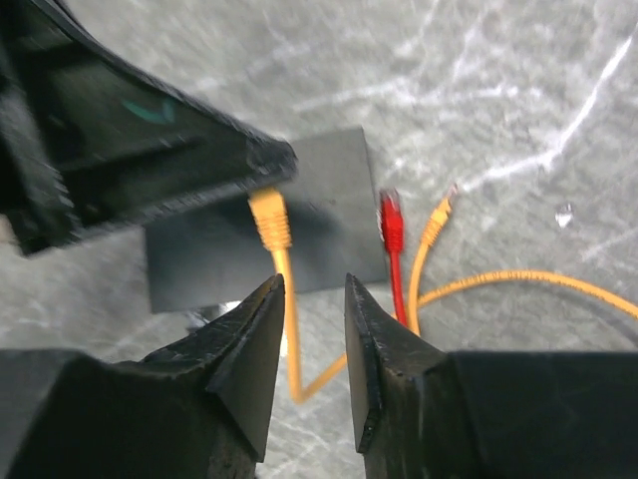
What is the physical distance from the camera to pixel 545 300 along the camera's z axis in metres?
0.249

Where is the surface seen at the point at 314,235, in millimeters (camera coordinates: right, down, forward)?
(-8, -2, 249)

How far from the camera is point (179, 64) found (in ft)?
0.989

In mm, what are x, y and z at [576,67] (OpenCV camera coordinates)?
(166, -113, 258)

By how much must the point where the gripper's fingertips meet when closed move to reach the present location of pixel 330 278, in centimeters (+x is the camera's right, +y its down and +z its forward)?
(0.8, 0.7, 9.5)

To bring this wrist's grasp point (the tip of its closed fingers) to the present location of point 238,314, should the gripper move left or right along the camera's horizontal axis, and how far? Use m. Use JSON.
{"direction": "left", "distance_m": 0.018}

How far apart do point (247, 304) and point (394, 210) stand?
0.532ft

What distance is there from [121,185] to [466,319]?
0.213m

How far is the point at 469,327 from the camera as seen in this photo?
0.833 ft

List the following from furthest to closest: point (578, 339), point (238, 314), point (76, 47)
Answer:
point (578, 339), point (76, 47), point (238, 314)

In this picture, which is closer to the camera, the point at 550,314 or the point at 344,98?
the point at 550,314

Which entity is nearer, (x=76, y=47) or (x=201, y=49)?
(x=76, y=47)

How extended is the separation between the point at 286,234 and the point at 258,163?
3.2cm

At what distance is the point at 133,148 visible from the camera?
5.49 inches

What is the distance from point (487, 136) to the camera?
26.3 cm

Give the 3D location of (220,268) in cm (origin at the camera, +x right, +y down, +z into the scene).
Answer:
(-6.9, 2.0, 25.6)

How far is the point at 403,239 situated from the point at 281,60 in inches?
6.28

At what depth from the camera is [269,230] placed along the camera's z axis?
0.162 m

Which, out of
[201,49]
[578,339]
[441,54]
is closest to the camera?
[578,339]

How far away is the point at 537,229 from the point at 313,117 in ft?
0.556

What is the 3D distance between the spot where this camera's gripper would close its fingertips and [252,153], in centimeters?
5.6

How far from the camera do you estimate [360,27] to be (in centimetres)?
28.3

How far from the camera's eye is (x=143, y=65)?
30.6 centimetres

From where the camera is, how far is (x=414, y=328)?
246mm

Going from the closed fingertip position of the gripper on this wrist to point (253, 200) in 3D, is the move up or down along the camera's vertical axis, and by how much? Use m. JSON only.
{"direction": "up", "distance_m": 0.034}

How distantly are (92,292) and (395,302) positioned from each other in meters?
0.226

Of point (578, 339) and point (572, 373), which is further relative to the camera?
point (578, 339)
